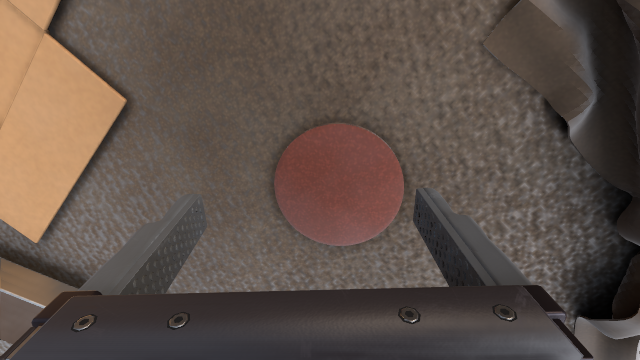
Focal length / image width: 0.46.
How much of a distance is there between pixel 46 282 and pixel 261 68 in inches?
9.81

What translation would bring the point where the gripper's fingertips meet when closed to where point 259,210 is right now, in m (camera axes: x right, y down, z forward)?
(-0.039, 0.008, 0.064)

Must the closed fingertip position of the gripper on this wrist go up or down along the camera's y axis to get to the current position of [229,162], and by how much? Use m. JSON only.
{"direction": "up", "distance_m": 0.027}

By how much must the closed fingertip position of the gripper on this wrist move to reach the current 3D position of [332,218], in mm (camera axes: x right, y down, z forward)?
(14, 12, 53)

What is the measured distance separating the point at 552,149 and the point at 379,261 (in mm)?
134

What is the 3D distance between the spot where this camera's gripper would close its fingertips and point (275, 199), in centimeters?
6.5

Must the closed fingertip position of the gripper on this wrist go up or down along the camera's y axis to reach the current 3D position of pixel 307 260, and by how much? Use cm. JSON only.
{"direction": "down", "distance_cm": 4.8}

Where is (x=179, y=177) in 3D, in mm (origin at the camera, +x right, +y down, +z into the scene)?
(-102, -2, 223)

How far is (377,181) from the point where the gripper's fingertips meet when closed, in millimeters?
60

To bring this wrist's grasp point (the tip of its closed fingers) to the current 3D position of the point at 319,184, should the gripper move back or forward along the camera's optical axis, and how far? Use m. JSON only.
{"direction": "forward", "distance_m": 0.044}

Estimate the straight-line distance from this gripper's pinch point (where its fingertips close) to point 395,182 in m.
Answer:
0.068

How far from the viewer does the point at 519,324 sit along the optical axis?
0.064 m

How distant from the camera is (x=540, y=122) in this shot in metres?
0.184

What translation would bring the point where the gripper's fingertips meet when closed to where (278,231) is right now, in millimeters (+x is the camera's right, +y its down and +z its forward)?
(-26, 24, 69)

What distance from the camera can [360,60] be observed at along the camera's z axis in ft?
0.596

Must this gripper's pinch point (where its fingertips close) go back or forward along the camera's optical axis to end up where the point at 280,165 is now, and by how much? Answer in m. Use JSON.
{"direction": "forward", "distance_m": 0.043}

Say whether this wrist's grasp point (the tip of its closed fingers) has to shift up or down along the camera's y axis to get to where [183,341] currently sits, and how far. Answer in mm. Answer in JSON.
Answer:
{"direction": "down", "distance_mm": 18}

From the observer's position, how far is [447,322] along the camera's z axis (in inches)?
2.56

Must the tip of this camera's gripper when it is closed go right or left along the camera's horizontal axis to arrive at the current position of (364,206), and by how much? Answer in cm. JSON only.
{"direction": "right", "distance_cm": 3.6}
